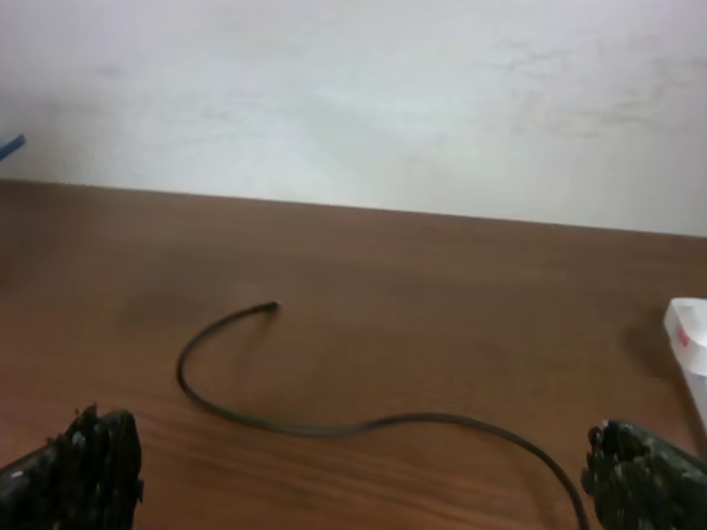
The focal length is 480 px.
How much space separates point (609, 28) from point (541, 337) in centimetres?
33.5

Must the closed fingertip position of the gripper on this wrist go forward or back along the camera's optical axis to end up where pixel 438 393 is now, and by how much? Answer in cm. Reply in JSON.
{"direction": "forward", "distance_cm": 25.2}

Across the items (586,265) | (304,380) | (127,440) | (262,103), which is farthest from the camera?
(262,103)

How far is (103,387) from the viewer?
1.208ft

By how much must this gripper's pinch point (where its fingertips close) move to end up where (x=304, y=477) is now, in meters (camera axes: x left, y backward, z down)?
(0.033, -0.197, 0.095)

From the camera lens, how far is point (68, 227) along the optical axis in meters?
0.637

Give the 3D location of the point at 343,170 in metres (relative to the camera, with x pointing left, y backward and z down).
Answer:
(0.012, -0.639, -0.126)

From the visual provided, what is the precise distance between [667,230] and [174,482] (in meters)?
0.580

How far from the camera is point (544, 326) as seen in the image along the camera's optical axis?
41.2cm

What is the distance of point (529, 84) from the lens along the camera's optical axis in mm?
527

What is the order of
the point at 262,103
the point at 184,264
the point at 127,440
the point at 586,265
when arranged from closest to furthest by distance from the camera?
the point at 127,440 < the point at 586,265 < the point at 184,264 < the point at 262,103

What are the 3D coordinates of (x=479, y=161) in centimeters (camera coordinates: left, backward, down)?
(-15.6, -58.3, -12.8)

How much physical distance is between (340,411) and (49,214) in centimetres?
56.0

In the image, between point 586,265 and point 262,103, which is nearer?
point 586,265

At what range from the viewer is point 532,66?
518 mm

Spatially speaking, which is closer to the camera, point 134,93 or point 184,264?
point 184,264

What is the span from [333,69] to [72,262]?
0.376 metres

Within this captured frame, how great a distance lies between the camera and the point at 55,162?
0.774 m

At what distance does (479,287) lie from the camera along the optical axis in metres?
0.469

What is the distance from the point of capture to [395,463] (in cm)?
29.7

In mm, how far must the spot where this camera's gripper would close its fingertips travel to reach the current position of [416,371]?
281

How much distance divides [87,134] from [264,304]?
477 millimetres

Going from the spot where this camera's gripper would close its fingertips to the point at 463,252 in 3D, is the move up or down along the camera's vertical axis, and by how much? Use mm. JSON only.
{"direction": "up", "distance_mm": 49}

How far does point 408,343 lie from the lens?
1.310 feet

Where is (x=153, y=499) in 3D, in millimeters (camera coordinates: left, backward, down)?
(117, -284, 138)

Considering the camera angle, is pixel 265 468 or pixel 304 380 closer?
pixel 265 468

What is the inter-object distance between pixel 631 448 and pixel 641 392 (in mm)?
308
